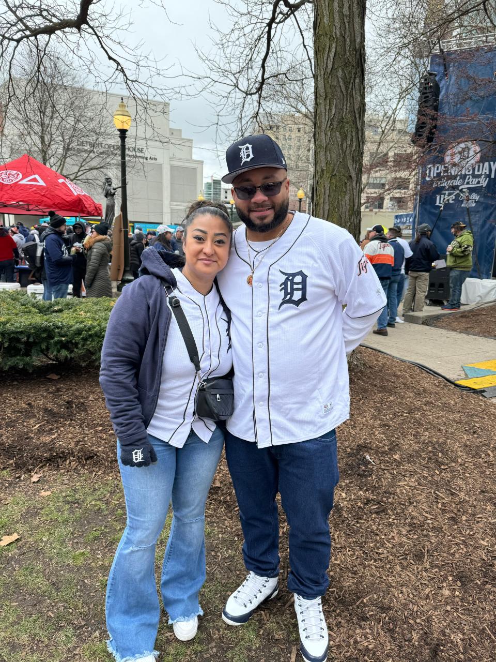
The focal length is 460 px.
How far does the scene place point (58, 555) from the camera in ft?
8.43

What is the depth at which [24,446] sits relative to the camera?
3574mm

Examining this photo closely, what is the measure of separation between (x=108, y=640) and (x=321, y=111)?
4233 mm

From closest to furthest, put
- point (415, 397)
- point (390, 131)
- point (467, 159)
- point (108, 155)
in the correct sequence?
point (415, 397), point (467, 159), point (390, 131), point (108, 155)

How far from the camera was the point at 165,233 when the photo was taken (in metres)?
9.90

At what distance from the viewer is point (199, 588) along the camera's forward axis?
212 centimetres

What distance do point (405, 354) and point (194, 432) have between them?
18.9ft

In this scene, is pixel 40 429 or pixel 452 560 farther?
pixel 40 429

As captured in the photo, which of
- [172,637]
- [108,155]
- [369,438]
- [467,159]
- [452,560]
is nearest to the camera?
[172,637]

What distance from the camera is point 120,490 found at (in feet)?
10.4

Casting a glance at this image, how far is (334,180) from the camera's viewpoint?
4293 mm

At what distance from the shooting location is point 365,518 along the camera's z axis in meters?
2.90

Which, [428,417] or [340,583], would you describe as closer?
[340,583]

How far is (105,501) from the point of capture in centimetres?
305

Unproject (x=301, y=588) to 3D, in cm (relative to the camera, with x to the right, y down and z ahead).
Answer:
(24, 115, 205)

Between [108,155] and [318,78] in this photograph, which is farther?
[108,155]

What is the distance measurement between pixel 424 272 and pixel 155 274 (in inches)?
381

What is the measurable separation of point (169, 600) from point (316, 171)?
3.72 m

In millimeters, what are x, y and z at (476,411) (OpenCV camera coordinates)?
(2295, 808, 4617)

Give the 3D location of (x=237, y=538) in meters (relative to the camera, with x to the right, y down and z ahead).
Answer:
(-0.06, 1.25, 2.78)

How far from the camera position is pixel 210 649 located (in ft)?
6.68

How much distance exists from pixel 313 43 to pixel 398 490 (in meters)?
3.86

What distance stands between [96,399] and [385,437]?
8.72 feet
